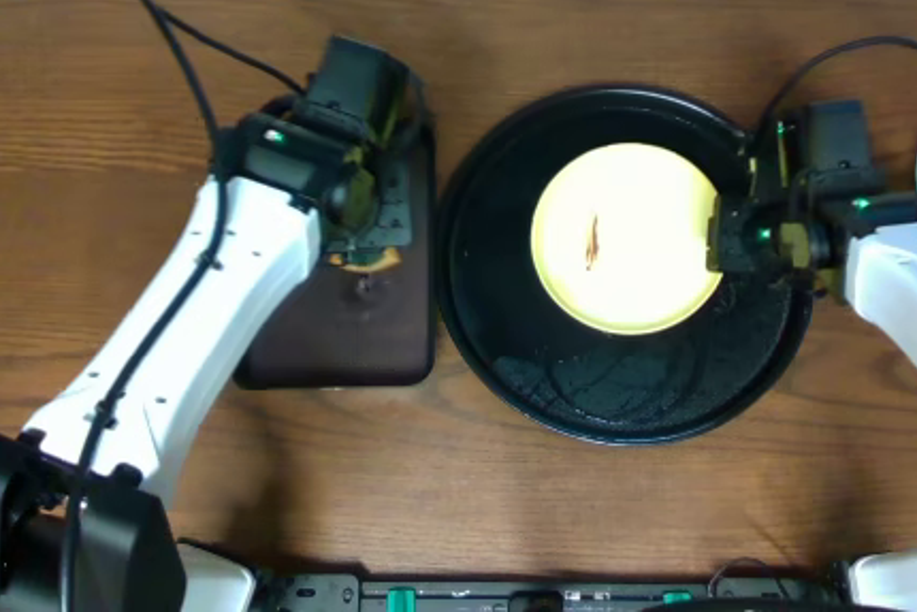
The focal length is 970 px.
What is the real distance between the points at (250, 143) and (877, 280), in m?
0.385
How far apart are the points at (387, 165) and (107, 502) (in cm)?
37.3
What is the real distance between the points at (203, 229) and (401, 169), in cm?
23.9
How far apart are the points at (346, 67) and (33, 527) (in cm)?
31.4
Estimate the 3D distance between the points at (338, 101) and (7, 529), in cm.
30.1
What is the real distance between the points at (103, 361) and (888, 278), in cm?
44.4
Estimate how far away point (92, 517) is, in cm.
40.6
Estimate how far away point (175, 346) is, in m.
0.466
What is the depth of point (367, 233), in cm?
73.0
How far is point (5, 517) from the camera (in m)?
0.457
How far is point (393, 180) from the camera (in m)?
0.732
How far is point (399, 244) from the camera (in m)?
0.729
